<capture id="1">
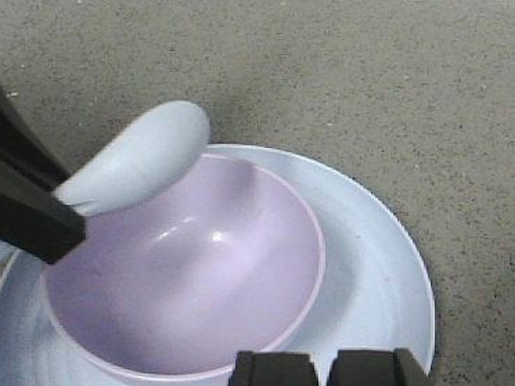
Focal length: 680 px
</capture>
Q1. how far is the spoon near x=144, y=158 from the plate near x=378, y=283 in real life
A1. approximately 16.0 cm

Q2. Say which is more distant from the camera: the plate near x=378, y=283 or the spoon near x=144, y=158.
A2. the plate

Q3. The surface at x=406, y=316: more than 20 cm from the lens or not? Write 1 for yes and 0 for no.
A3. 1

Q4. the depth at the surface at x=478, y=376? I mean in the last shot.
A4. approximately 35.3 cm

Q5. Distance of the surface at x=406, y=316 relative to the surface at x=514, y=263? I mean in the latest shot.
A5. approximately 9.0 cm

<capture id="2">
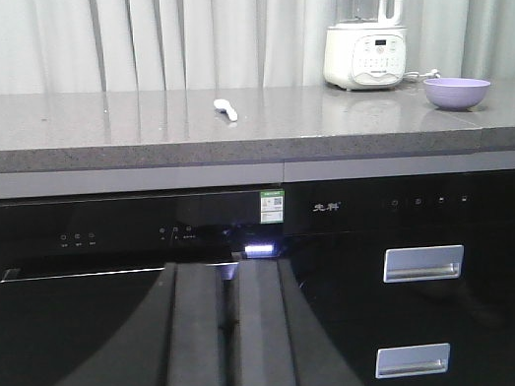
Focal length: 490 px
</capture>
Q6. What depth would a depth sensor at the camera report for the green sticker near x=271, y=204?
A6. approximately 92.4 cm

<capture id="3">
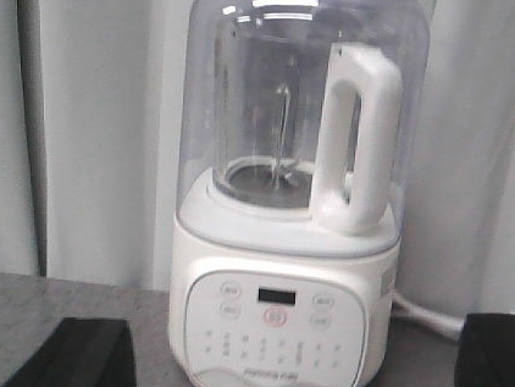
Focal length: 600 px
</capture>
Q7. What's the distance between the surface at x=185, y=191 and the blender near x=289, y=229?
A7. approximately 11.3 cm

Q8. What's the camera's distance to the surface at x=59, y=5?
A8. approximately 60.0 cm

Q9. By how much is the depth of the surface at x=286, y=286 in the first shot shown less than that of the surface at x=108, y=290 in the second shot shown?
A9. 54.8 cm

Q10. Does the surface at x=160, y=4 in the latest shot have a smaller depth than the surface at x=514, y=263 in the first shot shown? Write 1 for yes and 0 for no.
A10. 0

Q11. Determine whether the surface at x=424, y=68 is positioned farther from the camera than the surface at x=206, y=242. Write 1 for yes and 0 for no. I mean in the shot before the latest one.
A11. 1

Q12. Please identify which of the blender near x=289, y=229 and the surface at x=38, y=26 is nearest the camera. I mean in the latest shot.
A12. the blender near x=289, y=229

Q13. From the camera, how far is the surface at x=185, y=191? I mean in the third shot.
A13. approximately 55.1 cm

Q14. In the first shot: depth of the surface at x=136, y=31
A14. approximately 55.5 cm

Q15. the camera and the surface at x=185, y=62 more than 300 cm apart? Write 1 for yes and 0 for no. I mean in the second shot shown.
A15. 0

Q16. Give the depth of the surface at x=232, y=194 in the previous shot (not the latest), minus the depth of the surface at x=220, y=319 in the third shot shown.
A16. 41.1 cm

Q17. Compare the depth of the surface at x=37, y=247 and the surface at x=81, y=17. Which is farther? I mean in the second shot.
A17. the surface at x=81, y=17

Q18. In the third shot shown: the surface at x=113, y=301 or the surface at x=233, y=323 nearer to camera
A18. the surface at x=233, y=323

